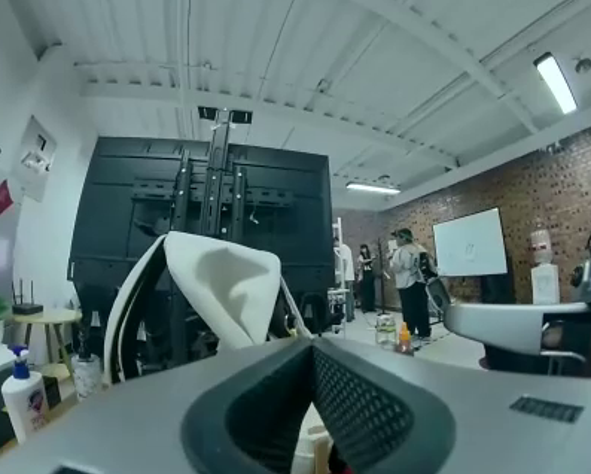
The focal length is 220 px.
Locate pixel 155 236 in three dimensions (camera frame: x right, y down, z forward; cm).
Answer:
(-60.3, 0.2, 89.4)

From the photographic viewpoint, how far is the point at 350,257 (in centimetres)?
466.9

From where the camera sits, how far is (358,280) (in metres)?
5.151

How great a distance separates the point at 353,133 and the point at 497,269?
287.5 cm

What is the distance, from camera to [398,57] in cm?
174.8

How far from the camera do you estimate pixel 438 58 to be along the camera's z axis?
5.441ft

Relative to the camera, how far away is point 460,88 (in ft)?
6.329

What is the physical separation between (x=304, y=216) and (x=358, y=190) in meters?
4.037

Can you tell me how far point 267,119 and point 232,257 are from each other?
3039 millimetres

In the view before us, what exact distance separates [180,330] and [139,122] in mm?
3130

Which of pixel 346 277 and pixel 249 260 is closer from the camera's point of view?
pixel 249 260

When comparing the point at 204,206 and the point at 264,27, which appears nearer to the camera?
the point at 204,206

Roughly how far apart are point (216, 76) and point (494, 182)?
14.735 ft

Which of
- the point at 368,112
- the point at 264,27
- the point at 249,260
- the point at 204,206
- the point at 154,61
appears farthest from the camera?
the point at 368,112

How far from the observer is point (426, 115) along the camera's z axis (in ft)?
8.482

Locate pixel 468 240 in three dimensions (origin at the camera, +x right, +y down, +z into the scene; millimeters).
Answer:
(2731, 90, 2994)

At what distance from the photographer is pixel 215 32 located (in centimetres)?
149.9

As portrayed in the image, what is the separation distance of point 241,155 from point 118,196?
61.9 cm

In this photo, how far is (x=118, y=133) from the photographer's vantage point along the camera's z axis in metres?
2.694

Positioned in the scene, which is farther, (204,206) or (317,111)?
(317,111)

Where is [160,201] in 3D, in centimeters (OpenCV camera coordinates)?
(-57.4, -14.2, 87.5)

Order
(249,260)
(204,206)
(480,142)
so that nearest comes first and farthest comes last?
(249,260), (204,206), (480,142)

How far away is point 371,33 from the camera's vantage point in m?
1.519
